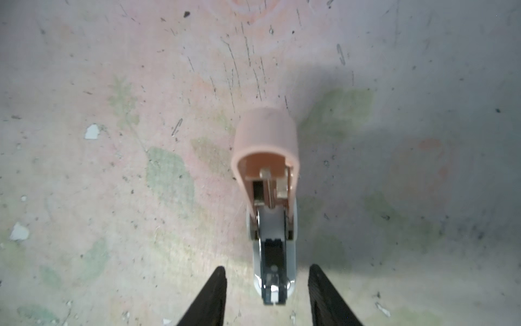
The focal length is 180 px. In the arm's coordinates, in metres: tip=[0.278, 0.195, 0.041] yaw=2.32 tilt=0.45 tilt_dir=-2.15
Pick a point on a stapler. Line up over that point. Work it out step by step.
Stapler: pixel (275, 251)
Spot straight below the gripper: (265, 264)
Offset right in the picture ≈ 0.006 m
Offset up in the picture ≈ 0.007 m
Picture right, in the arm's axes = (cos(yaw), sin(yaw)) = (cos(2.32), sin(2.32)) = (-0.681, 0.732)
Picture up, in the arm's axes = (-sin(yaw), cos(yaw)) = (-0.732, -0.681)
Move = offset right × picture right + offset up × picture up = 0.006 × (-0.681, 0.732) + 0.007 × (-0.732, -0.681) = (-0.009, 0.000) m
New position = tip + move = (0.278, 0.195) + (-0.009, 0.000) = (0.269, 0.195) m
Length of the move = √((-0.009)² + 0.000²) = 0.009 m
Lined up before moving (within 0.02 m)? 0.009 < 0.02, so yes
